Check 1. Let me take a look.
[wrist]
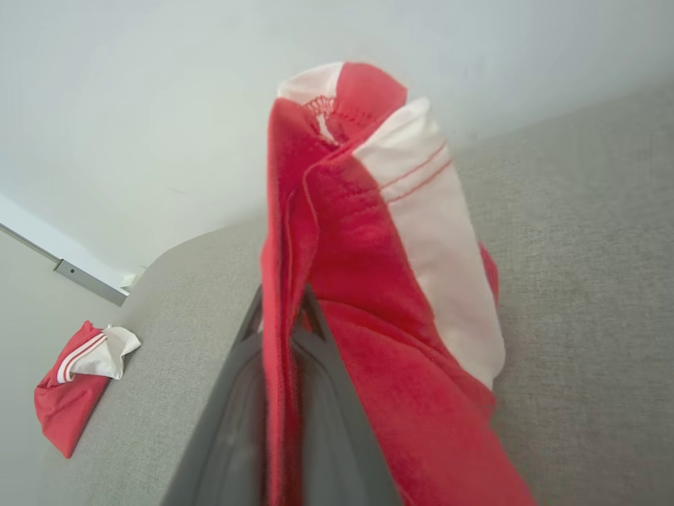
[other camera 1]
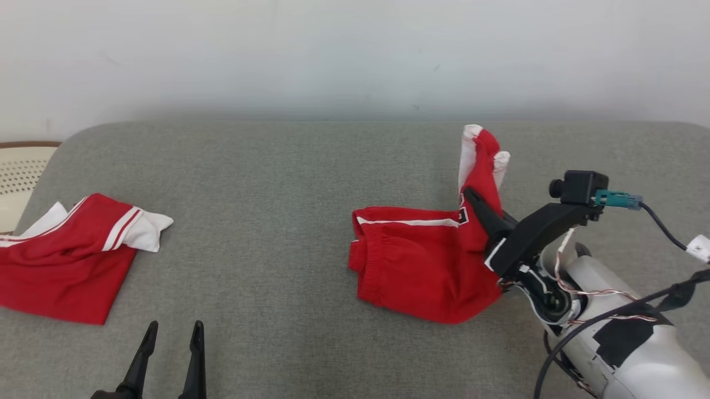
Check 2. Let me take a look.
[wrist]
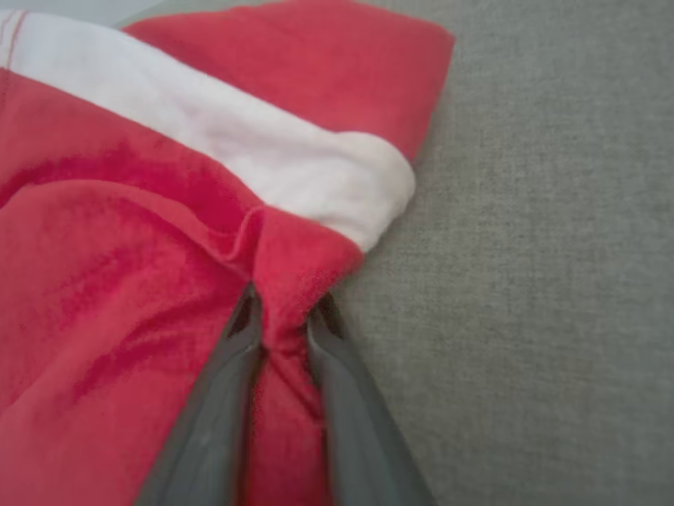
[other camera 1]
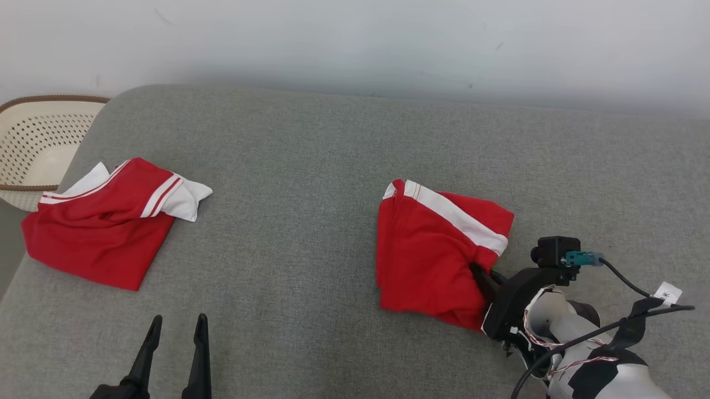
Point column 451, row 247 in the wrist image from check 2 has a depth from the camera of 0.101 meters.
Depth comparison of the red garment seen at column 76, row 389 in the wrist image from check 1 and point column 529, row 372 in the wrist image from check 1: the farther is the red garment seen at column 76, row 389 in the wrist image from check 1.
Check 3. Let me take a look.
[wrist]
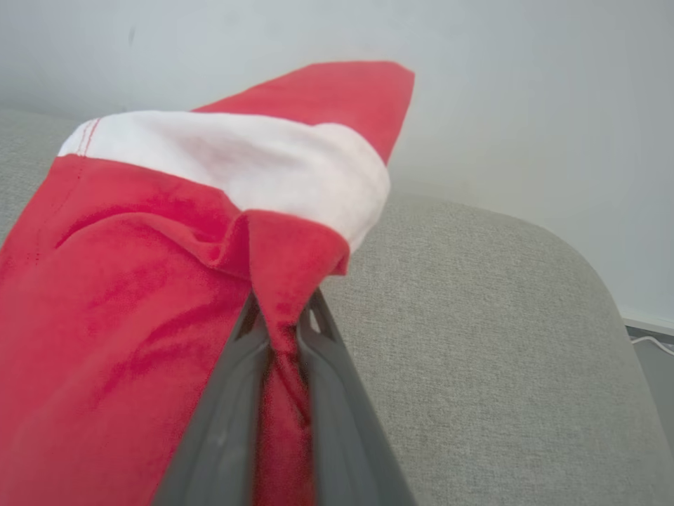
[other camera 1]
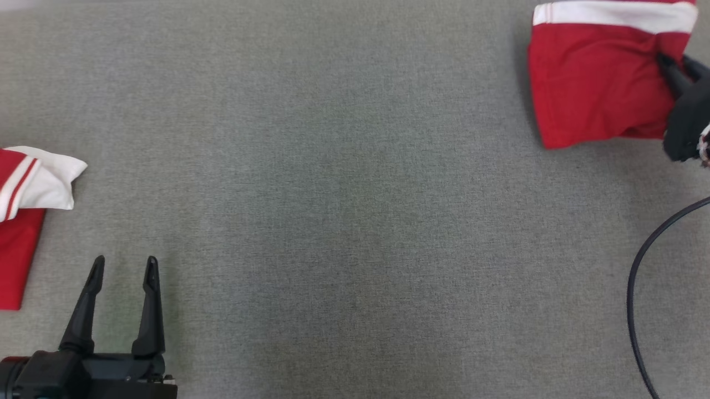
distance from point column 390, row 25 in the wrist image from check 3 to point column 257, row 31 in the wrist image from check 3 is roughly 0.121 meters
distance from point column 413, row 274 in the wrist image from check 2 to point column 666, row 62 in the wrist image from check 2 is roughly 0.099 meters
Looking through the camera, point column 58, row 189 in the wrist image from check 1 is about 0.751 meters away.
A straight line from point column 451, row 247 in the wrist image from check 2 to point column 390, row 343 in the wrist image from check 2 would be 0.031 meters long.
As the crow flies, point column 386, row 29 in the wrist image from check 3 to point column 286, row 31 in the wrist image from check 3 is 0.090 meters.
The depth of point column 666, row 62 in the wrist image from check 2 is 0.107 meters.
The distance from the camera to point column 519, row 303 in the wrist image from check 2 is 0.092 meters.
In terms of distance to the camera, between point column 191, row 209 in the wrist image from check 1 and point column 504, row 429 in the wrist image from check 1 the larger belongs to point column 191, row 209 in the wrist image from check 1.
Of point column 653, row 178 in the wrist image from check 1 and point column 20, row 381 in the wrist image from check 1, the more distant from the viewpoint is point column 20, row 381 in the wrist image from check 1.
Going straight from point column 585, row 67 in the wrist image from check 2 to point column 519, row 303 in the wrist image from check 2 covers 0.079 meters.
